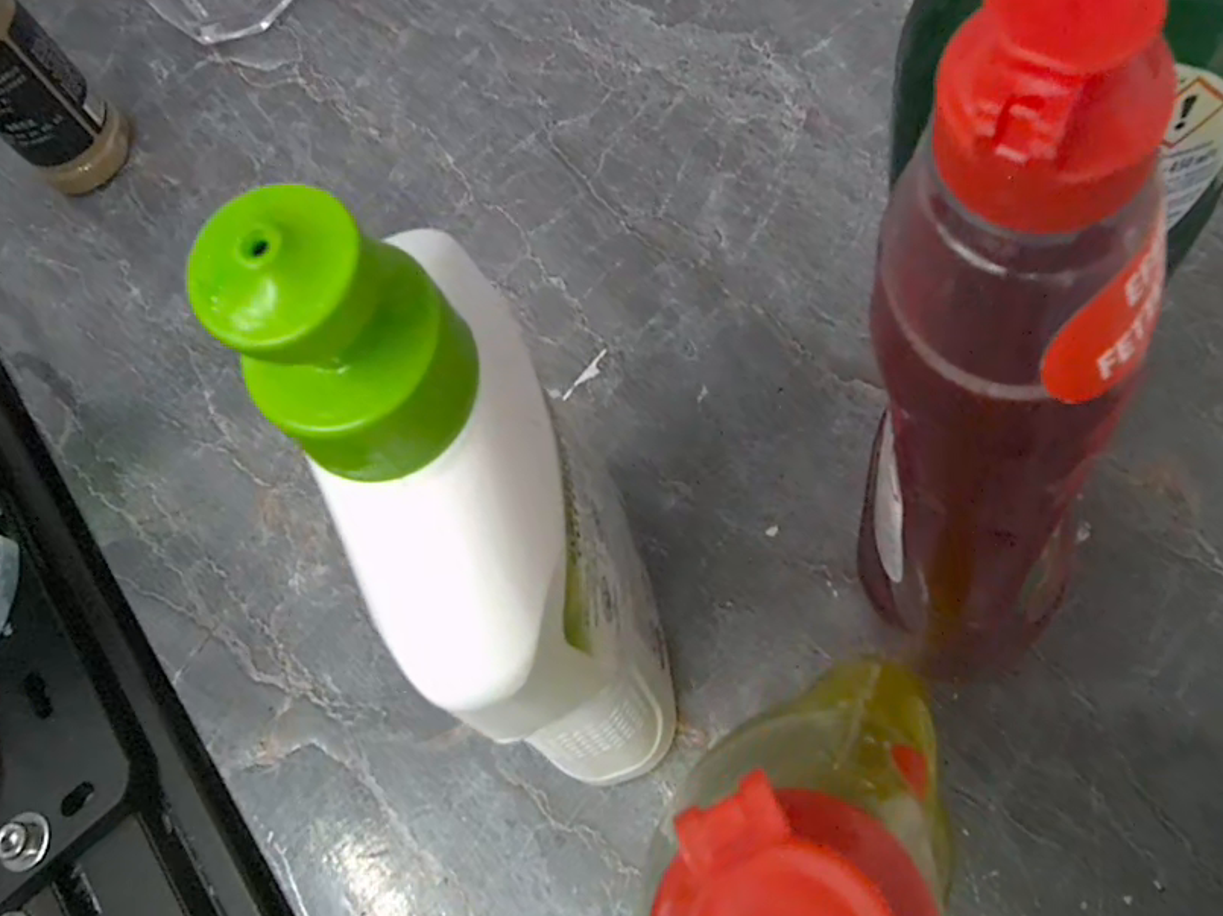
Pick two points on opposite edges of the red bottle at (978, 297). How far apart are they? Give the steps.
Physical span ≈ 4.1 cm
Edge pixels: (877, 285), (1155, 318)
Span in pixels = √((1155 − 877)² + (318 − 285)²) = 280 px
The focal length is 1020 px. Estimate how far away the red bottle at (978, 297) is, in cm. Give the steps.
Distance = focal length × physical span ÷ span in pixels = 1020 × 4.1 ÷ 280 = 14.9 cm
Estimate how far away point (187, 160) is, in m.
0.401
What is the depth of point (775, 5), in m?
0.390
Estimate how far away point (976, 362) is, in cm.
15.4
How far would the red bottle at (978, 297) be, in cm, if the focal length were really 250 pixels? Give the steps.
Distance = focal length × physical span ÷ span in pixels = 250 × 4.1 ÷ 280 = 3.7 cm
